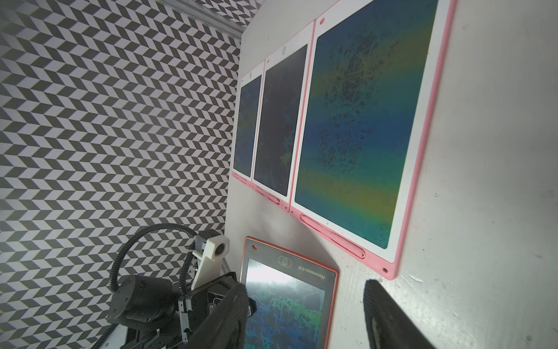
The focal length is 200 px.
[INFO] the spot at <90, 284> depth (from camera) (mm): 574
[INFO] deeper of the spot at <99, 146> and the spot at <425, 64>: spot at <99, 146>
[INFO] Euclidean distance the spot at <99, 146> to the spot at <400, 39> (mm): 713
[INFO] depth at the spot at <394, 140> (mm): 180
[INFO] sensor-to-spot at <86, 238> distance (mm): 554
[INFO] distance camera to the spot at <400, 39> (mm): 180
[INFO] the spot at <500, 249> z-depth (mm): 121
[INFO] the spot at <500, 249> to the spot at <394, 140> dist (mm): 100
